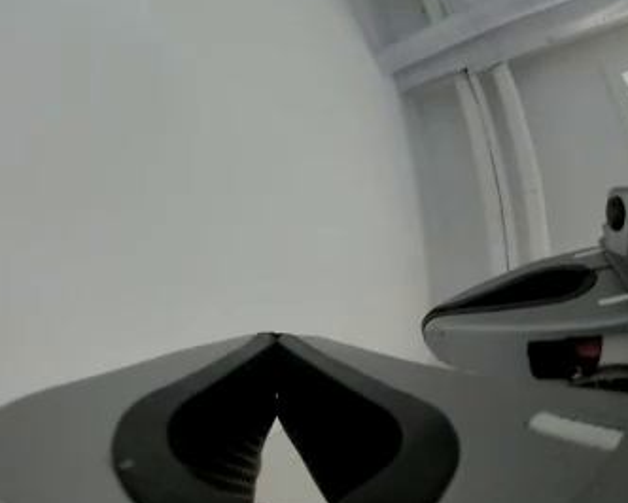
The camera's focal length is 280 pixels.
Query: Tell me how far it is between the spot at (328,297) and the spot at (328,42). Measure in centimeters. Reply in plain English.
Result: Measured in 3D, the distance from the spot at (328,297) to the spot at (328,42) is 89.9 cm.
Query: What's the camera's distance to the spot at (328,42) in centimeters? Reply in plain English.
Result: The spot at (328,42) sits 88.8 cm from the camera.
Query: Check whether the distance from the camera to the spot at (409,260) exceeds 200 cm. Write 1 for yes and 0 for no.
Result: 0
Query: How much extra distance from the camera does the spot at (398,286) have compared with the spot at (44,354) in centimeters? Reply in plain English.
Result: Seen from the camera, the spot at (398,286) lies further off than the spot at (44,354) by about 83.8 cm.
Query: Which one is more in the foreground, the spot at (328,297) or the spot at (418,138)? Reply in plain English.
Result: Looking at the spot at (328,297) and the spot at (418,138), the camera sits closer to the spot at (328,297).
